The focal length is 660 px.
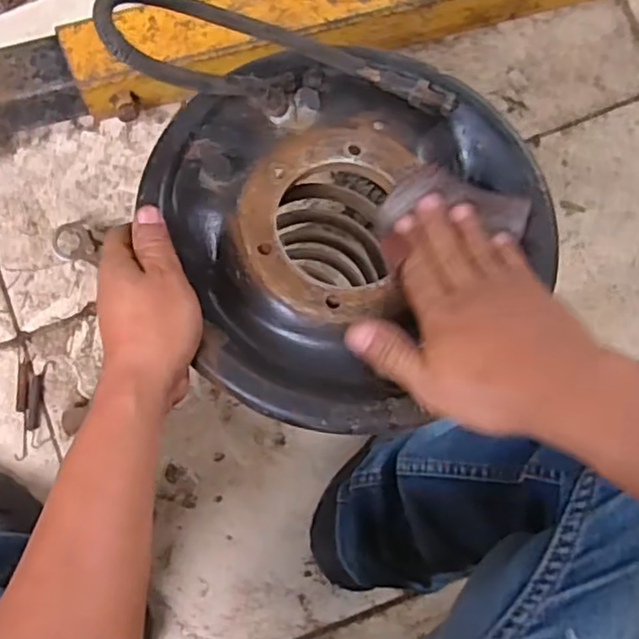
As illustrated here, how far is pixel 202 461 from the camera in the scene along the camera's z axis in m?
0.710

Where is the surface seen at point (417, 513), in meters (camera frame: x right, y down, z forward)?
(0.074, 0.153, 0.543)

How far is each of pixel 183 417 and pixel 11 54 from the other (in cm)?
41.1

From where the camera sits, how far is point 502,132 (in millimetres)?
472

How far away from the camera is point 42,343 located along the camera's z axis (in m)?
0.717

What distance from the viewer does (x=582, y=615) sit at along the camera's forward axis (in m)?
0.352

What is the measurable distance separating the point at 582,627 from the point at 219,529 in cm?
42.3

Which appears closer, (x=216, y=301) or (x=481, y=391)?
(x=481, y=391)

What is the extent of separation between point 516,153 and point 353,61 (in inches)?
5.05

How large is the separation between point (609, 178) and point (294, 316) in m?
0.526

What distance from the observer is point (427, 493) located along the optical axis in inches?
20.88

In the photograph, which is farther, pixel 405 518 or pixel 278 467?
pixel 278 467

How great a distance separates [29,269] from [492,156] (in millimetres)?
520

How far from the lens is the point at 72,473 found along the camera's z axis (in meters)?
0.323

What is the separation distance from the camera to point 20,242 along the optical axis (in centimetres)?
72.8

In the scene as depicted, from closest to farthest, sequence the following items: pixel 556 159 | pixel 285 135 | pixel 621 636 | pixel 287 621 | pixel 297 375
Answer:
1. pixel 621 636
2. pixel 297 375
3. pixel 285 135
4. pixel 287 621
5. pixel 556 159

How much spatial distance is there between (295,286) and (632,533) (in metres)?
0.224

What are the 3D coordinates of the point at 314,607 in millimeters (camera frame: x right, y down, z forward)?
(-9, 296, 695)

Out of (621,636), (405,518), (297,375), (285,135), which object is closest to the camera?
(621,636)

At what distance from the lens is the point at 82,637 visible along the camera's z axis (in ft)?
0.917

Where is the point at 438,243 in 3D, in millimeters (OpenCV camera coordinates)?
(73, -48, 433)

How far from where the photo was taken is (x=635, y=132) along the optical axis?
811 millimetres

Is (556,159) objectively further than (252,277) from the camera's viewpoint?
Yes
